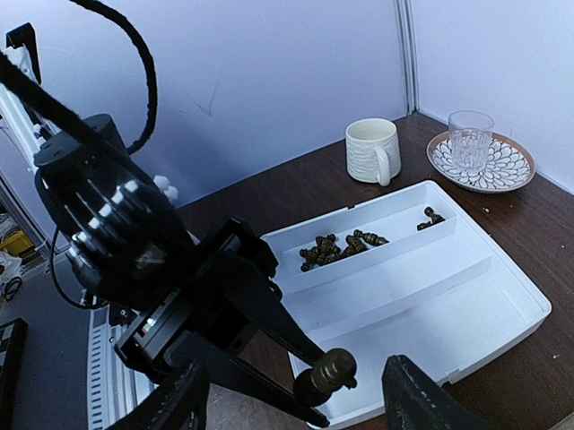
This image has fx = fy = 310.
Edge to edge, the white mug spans 92 mm.
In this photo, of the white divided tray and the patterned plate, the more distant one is the patterned plate.
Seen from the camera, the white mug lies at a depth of 489 mm.
